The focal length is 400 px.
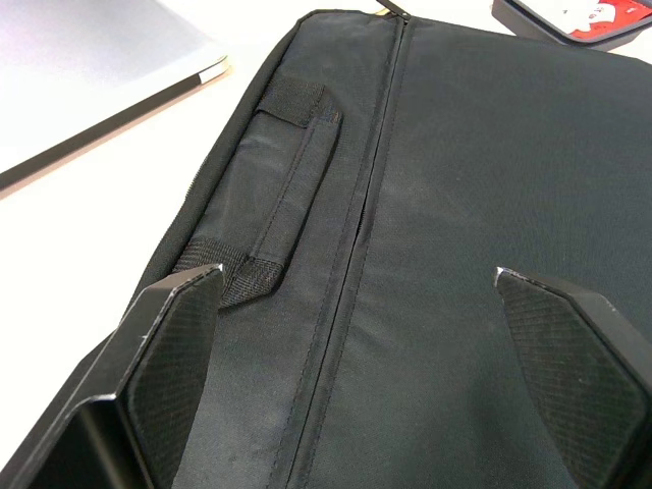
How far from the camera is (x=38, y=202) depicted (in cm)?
22.5

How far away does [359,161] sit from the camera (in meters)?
0.237

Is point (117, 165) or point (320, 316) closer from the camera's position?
point (320, 316)

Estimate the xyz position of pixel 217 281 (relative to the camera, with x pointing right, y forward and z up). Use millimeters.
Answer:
(-26, 97, -9)

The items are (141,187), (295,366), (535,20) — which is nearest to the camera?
(295,366)

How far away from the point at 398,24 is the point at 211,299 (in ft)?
0.989

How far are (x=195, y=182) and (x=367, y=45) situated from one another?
17.0 cm

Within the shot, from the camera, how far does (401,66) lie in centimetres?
28.1

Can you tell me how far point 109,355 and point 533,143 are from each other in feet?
0.835

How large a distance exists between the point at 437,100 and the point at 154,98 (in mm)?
197

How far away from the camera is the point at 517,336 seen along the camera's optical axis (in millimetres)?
95

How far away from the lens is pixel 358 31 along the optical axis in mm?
309

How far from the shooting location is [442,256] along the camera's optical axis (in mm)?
201

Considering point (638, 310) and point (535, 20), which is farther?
point (535, 20)

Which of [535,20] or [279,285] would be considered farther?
[535,20]

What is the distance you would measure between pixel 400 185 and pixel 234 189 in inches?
3.68

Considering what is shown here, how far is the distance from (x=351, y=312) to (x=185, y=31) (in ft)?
0.903

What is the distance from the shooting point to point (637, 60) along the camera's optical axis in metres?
0.304

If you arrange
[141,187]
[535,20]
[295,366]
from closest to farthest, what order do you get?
[295,366] → [141,187] → [535,20]

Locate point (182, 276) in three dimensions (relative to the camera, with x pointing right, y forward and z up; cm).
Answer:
(-3.1, 8.6, -0.7)

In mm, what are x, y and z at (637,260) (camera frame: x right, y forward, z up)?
(158, 200, -8)

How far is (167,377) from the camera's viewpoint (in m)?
0.068

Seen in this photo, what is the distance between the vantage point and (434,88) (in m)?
0.269
